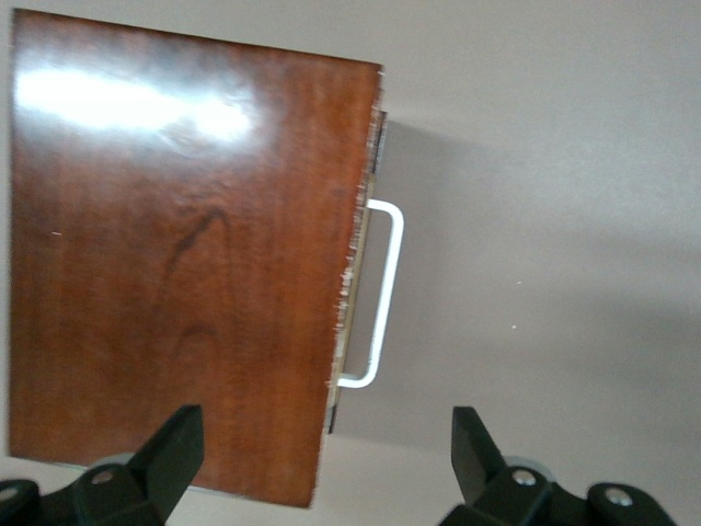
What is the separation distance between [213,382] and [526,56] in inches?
18.31

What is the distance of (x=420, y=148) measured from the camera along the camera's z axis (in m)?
0.492

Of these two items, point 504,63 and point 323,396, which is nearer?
point 323,396

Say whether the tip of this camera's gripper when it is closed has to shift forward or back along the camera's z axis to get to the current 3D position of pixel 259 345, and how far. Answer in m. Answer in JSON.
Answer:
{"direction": "forward", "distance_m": 0.157}

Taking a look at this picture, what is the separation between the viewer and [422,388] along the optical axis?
0.541m

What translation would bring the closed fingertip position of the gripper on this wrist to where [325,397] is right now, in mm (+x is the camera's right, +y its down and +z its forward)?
(-11, 37, 162)

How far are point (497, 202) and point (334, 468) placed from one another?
1.319 feet

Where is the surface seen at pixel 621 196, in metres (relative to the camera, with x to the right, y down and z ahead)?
(0.311, -0.082, 0.489)

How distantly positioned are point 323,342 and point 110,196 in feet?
0.619

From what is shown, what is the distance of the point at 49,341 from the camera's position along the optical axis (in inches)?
12.96

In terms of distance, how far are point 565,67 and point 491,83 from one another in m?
0.083

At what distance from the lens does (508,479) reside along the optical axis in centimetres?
10.4

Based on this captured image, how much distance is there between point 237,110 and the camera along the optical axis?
0.958 feet

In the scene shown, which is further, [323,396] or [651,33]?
[651,33]

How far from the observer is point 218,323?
0.319 m

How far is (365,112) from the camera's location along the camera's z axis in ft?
0.947

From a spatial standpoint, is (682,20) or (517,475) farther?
(682,20)

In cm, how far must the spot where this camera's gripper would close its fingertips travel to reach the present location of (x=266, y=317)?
16.4

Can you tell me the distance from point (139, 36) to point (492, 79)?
36.0 centimetres

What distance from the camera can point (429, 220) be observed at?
506 millimetres

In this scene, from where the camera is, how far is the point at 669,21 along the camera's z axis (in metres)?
0.457

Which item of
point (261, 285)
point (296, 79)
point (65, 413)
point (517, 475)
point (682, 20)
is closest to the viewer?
point (517, 475)

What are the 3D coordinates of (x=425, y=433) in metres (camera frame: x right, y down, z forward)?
(0.093, 0.215, 0.550)

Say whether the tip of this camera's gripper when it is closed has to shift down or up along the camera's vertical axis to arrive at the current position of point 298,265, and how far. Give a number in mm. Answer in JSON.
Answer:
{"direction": "up", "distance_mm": 64}

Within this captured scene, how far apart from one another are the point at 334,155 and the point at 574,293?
36.9 centimetres

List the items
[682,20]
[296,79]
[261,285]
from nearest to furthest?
[296,79] → [261,285] → [682,20]

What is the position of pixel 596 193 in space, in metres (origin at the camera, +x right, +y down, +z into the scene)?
(0.282, -0.086, 0.490)
